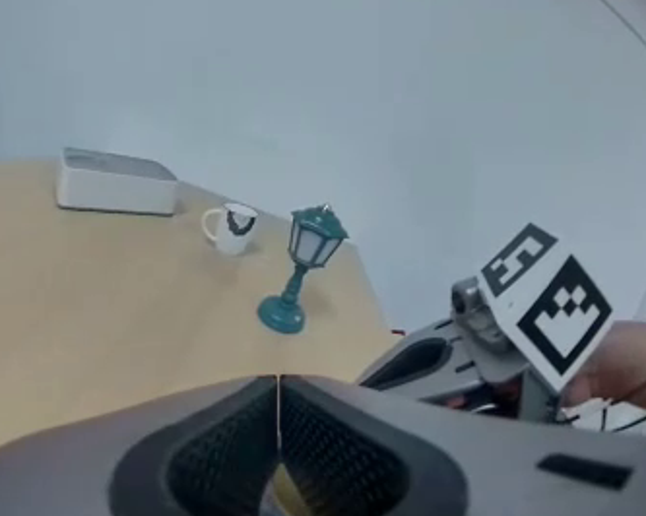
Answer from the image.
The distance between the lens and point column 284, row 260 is 25.9 inches.
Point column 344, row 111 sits 34.0 inches from the camera.
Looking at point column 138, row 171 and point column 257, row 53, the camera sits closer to point column 138, row 171.
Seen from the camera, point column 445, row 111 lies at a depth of 34.1 inches.
